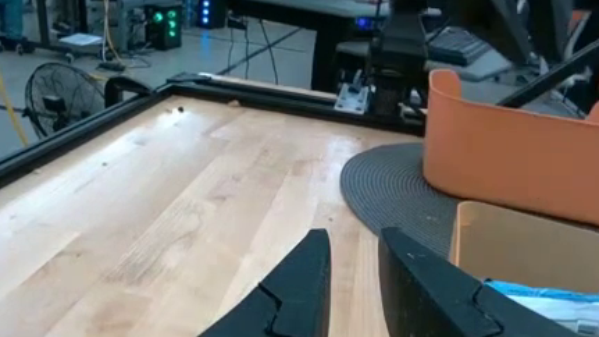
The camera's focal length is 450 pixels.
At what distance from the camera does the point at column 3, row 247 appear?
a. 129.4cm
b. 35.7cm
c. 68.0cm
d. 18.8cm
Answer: b.
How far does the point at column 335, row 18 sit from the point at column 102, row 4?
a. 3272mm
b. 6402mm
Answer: a.
